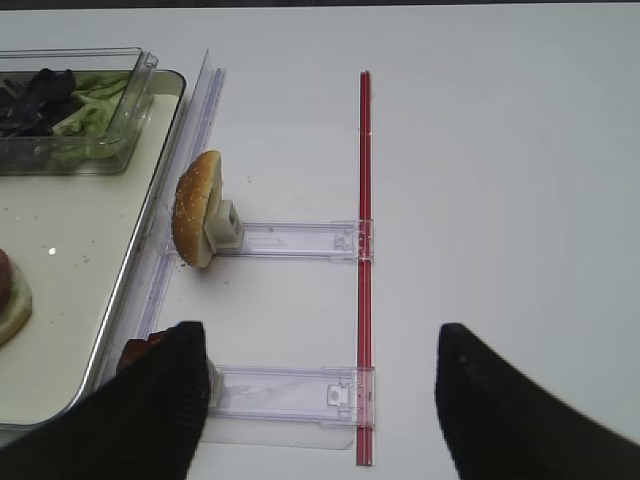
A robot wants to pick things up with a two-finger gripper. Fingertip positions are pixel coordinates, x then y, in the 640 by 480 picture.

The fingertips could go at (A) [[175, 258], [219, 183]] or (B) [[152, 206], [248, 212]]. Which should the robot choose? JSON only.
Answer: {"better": "B", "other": "finger_hits_object"}

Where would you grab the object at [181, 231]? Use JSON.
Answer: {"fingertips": [[152, 213], [247, 201]]}

